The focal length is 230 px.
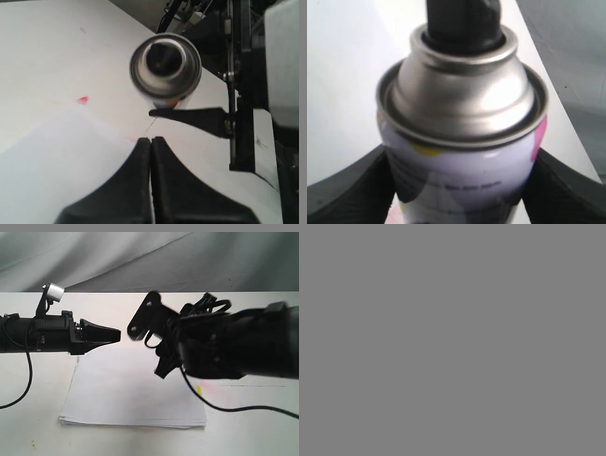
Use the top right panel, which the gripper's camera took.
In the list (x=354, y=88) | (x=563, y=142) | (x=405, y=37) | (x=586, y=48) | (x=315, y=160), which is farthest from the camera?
(x=586, y=48)

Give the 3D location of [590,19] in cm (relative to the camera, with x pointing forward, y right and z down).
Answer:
(65.3, 37.8, -23.3)

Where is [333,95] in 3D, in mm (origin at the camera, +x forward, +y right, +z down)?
(219, -115, -7)

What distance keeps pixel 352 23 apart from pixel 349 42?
0.067 ft

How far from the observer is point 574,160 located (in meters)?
0.520

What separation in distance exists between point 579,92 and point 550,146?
1.437ft

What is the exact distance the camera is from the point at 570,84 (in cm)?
81.2

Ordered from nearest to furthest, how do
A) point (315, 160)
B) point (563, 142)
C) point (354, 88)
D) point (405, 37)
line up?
point (315, 160), point (354, 88), point (405, 37), point (563, 142)

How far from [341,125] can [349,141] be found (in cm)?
1.7

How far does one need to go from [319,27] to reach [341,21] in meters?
0.022

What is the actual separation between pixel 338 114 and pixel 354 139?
2.8cm

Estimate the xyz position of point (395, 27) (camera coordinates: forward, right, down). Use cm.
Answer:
(27.0, -7.1, -8.8)

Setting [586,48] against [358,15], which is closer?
[358,15]

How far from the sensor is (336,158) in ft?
0.704

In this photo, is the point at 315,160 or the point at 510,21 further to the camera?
the point at 510,21

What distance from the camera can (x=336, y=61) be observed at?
22.3 cm

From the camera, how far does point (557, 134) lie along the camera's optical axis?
490 millimetres

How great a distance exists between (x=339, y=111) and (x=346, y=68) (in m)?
0.043

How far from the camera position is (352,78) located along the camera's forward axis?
0.761 ft

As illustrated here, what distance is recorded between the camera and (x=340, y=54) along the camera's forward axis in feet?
0.744

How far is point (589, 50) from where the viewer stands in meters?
0.708

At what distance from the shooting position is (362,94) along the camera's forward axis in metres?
0.236

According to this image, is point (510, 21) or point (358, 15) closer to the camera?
point (358, 15)
